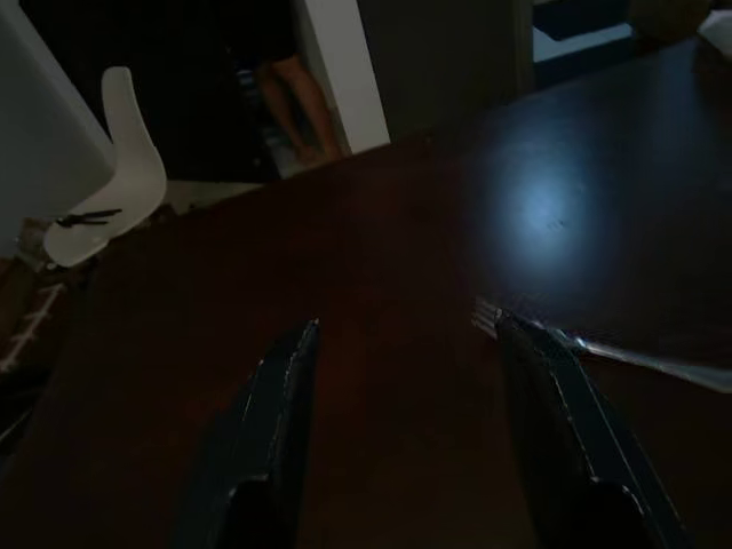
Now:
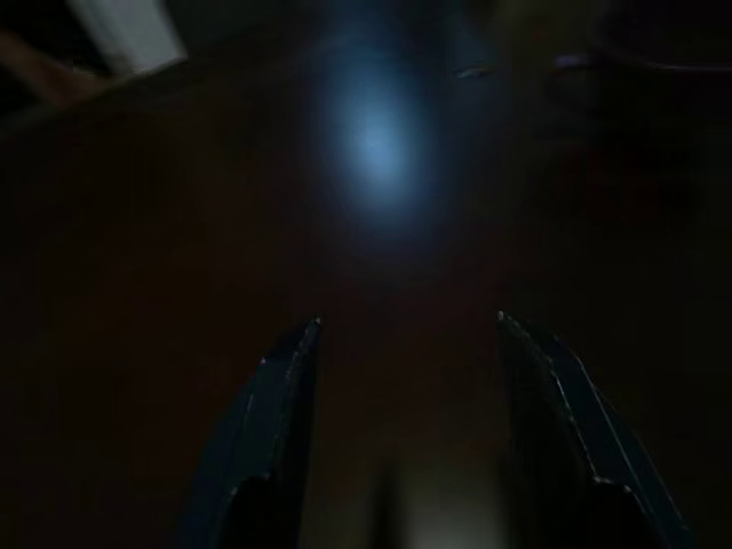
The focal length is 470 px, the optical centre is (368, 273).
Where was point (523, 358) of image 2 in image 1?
on the gripper
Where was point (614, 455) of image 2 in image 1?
on the gripper
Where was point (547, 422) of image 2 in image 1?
on the gripper
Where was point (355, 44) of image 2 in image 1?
[583, 138]
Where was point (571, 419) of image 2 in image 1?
on the gripper
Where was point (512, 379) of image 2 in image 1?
on the gripper
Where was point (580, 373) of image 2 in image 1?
on the gripper
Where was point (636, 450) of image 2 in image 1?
on the gripper
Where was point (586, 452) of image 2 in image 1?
on the gripper
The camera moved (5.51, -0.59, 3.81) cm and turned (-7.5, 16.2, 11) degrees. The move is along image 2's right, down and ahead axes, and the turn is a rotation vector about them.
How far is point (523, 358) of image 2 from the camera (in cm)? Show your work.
Same point in image 1: it moves with the camera, so can't triangulate
Depth by eye ≈ 9.5 cm
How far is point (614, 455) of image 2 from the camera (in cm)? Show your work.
Same point in image 1: it moves with the camera, so can't triangulate
Depth by eye ≈ 6.8 cm
